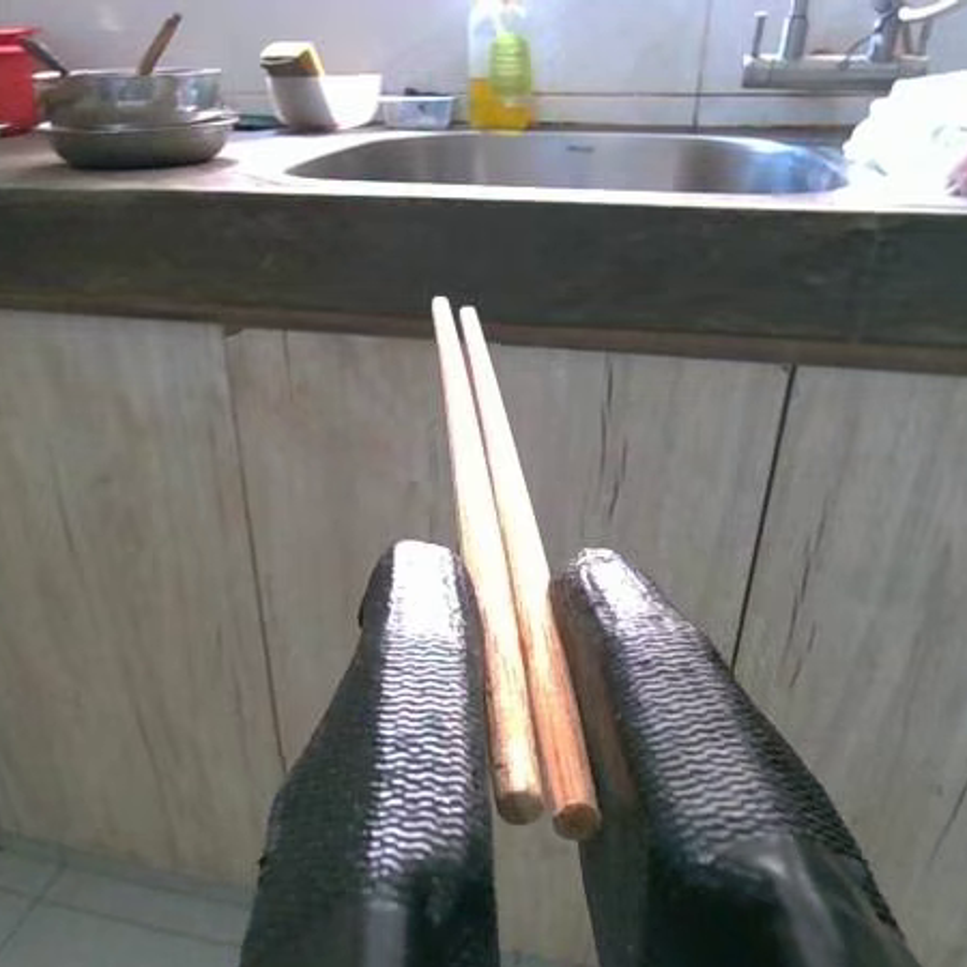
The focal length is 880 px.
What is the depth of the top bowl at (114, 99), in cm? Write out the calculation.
True span ≈ 13.2 cm
Edges: (41, 101), (217, 97)
Span in the image = sqrt((217 - 41)^2 + (101 - 97)^2) = 176 px
Distance from the camera = focal length * true span / span in the image = 880 * 13.2 / 176 = 66.0 cm
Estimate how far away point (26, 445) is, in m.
0.742
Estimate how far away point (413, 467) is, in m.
0.644
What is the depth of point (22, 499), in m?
0.775
